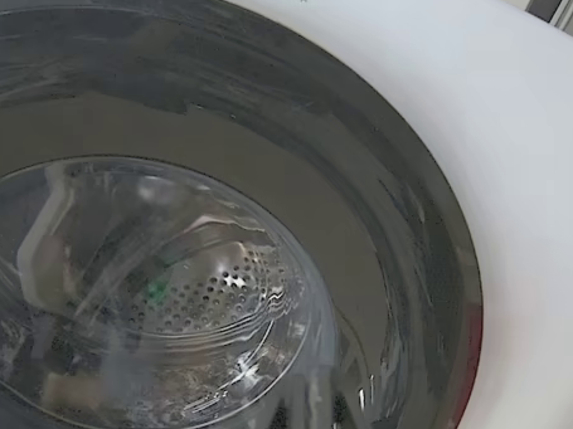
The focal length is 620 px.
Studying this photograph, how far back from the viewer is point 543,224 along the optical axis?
41.7 centimetres

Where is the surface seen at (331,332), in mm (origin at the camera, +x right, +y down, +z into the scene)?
(34, 85, 437)

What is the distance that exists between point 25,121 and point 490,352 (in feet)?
1.155

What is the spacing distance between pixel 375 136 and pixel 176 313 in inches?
8.97

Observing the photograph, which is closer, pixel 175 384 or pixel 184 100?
pixel 184 100

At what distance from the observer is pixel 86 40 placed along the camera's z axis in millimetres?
322

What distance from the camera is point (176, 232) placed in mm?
457

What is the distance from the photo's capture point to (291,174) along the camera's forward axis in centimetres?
36.0

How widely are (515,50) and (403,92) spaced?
0.068 meters

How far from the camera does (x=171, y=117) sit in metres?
0.345

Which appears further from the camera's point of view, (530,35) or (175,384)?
(175,384)

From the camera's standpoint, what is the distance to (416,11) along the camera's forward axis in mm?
353

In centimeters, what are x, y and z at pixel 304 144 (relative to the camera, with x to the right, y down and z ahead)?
(1.1, -3.7, 35.0)

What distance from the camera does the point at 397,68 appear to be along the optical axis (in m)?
0.363

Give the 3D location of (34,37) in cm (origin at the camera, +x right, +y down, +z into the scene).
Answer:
(-12.2, -8.5, 31.9)

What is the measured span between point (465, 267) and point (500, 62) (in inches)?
4.94

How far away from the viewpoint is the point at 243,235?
1.503 feet

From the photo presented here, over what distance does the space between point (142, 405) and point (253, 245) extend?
6.98 inches

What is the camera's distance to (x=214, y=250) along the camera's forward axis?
465 millimetres

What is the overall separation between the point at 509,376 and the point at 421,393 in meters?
0.081
